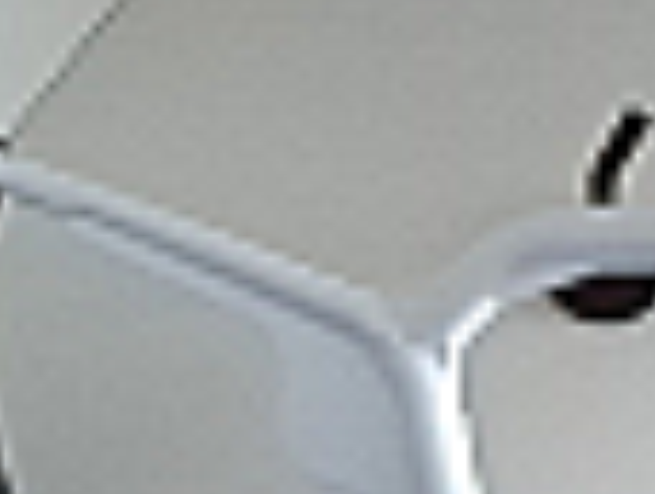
| direct distance the surface at x=166, y=143–the surface at x=143, y=28 | 2.3 inches |
| the surface at x=143, y=28 depth from viewpoint | 17.4 inches |
| estimated depth of the surface at x=166, y=143 | 16.7 inches |
| depth at the surface at x=591, y=350 | 14.4 inches |
| the surface at x=74, y=109 distance from the surface at x=591, y=350 | 9.2 inches |
| distance camera to the surface at x=453, y=17 | 16.2 inches |
| Distance (the surface at x=557, y=97, the surface at x=350, y=97) | 3.1 inches |
| the surface at x=350, y=97 depth (from camera) | 16.2 inches |
